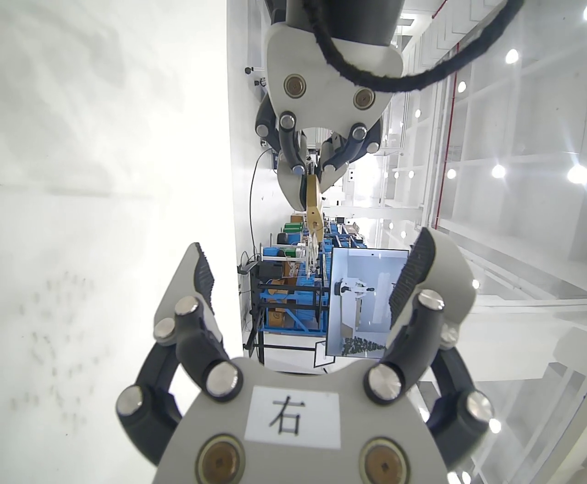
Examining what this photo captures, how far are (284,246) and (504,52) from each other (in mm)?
4640

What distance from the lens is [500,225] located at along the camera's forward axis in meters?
3.29

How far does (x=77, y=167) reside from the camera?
17.3cm

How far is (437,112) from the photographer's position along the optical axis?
4552mm

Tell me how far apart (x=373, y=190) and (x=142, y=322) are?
21.337ft

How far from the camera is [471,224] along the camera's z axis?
3.87 metres

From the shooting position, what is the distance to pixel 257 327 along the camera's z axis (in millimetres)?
2733

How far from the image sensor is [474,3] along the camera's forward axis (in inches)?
121.84

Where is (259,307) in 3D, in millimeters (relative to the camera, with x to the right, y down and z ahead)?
(-477, 932, 2698)

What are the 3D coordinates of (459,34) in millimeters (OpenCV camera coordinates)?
(2874, -3572, 3627)

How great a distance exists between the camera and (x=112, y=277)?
21.2 centimetres

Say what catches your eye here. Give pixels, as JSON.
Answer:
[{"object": "key", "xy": [312, 244]}, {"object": "brass padlock", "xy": [312, 198]}]

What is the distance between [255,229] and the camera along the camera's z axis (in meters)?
3.04

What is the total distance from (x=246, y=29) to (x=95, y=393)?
3.15 metres

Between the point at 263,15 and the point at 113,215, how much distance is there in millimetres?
3818

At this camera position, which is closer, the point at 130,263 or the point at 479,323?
the point at 130,263

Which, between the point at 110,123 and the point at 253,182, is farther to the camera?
the point at 253,182

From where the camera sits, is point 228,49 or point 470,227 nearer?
point 228,49
